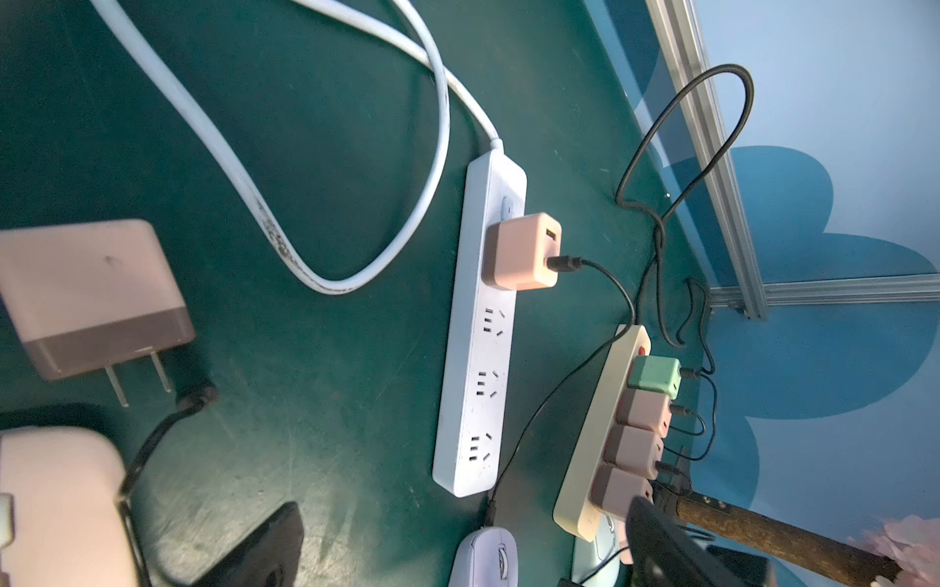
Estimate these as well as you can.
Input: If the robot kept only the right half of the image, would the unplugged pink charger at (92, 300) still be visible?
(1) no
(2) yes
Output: (1)
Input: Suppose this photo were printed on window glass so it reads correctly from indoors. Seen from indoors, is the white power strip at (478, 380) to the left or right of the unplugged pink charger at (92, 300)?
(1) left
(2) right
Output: (2)
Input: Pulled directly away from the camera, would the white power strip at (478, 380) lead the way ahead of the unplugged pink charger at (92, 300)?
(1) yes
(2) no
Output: (1)
